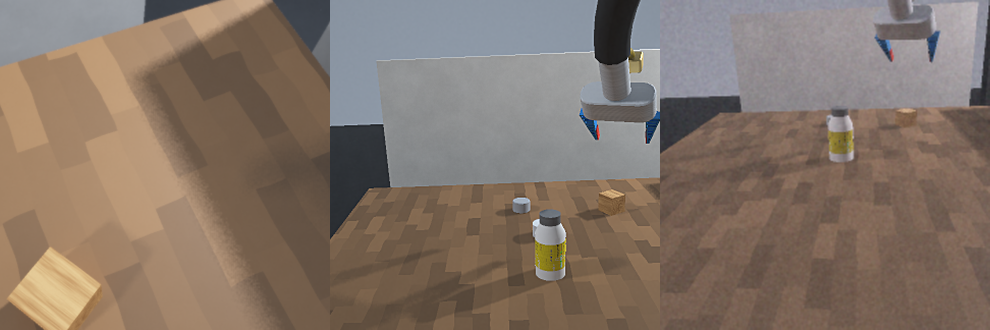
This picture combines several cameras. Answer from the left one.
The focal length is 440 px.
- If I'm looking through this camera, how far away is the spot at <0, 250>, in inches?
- 10.4 inches
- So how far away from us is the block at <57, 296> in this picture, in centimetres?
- 22.3 centimetres
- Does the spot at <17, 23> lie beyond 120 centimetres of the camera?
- No
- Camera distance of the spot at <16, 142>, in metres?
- 0.300 metres
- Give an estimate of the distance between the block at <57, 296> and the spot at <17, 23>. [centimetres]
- 48.3 centimetres
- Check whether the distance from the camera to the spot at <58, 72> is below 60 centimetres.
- Yes
